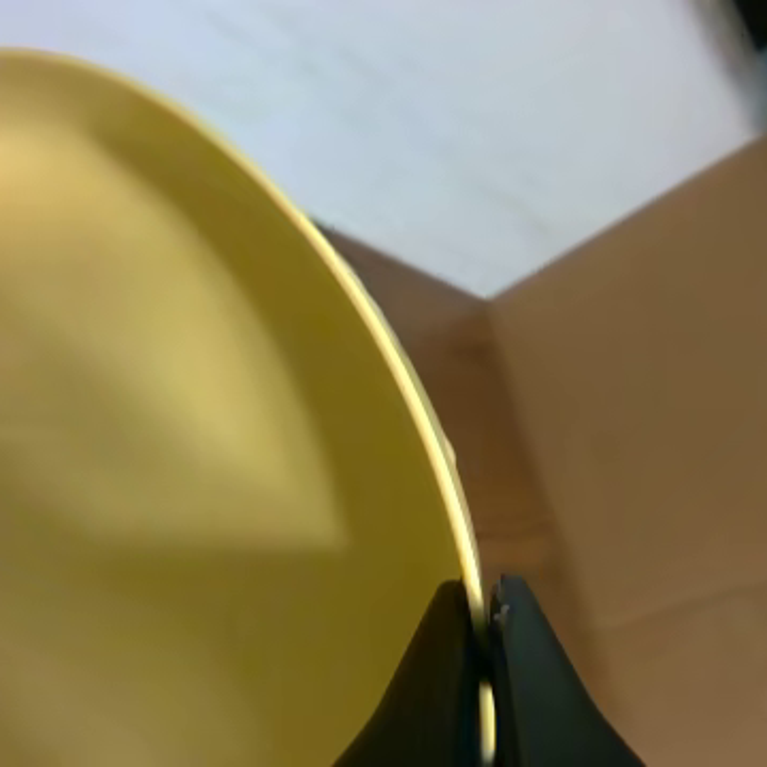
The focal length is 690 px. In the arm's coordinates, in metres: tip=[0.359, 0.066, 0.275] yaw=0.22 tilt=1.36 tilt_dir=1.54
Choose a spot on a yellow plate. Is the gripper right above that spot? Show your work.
Yellow plate: pixel (111, 429)
Going straight down, the gripper lands at: (176, 744)
Gap right in the image ~ -0.039 m
Gap up in the image ~ 0.041 m
Image right, in the arm's axes = (cos(yaw), sin(yaw)) = (cos(0.22), sin(0.22)) = (0.976, 0.218)
Image up, in the arm's axes = (-sin(yaw), cos(yaw)) = (-0.218, 0.976)
Move = gap right * image right + gap up * image up = -0.039 * (0.976, 0.218) + 0.041 * (-0.218, 0.976) = (-0.047, 0.032) m
Target = tip + move = (0.359, 0.066) + (-0.047, 0.032) = (0.312, 0.098) m
Length of the move = sqrt((-0.047)**2 + 0.032**2) = 0.057 m
Lined up (within 0.02 m)? 0.057 >= 0.02, so no
